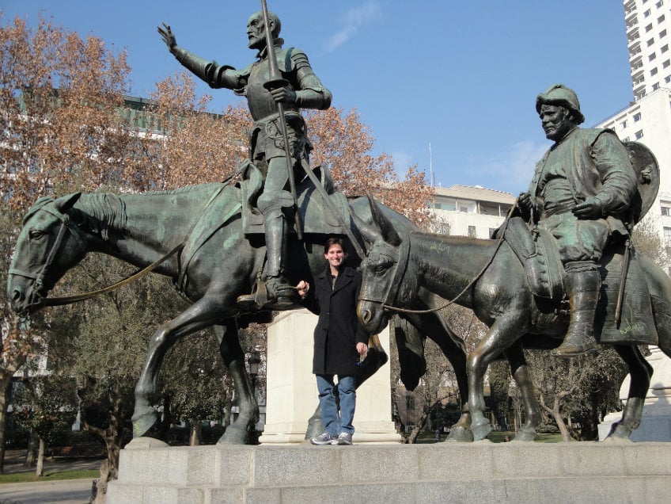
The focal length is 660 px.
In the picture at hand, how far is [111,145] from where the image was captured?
30312mm

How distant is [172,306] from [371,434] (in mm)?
13574

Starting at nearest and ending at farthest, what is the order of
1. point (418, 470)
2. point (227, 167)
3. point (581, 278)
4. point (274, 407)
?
point (418, 470) < point (581, 278) < point (274, 407) < point (227, 167)

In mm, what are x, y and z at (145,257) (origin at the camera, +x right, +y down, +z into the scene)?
(-2146, 58, 7516)

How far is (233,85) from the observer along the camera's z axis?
8.34 m

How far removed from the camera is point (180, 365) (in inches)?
907

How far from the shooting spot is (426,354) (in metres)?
34.8

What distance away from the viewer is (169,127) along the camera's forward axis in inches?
1321

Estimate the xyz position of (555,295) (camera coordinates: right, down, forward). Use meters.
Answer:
(2.26, 0.45, 6.82)

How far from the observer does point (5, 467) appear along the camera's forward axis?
36531mm

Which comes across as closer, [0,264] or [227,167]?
[0,264]

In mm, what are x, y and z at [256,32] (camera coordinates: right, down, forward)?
(-974, -2707, 8211)

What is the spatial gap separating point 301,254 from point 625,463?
3955 mm

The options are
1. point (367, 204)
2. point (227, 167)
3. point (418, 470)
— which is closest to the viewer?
point (418, 470)

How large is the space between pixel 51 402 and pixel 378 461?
3058 cm

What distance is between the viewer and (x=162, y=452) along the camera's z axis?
5.89 meters

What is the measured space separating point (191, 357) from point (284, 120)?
677 inches

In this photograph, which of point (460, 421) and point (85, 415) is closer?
point (460, 421)

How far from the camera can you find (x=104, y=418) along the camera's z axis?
41.5 m

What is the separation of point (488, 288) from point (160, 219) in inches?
147

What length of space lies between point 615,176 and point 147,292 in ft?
59.7

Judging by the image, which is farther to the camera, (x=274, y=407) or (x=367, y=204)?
(x=274, y=407)

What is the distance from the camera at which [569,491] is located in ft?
19.6
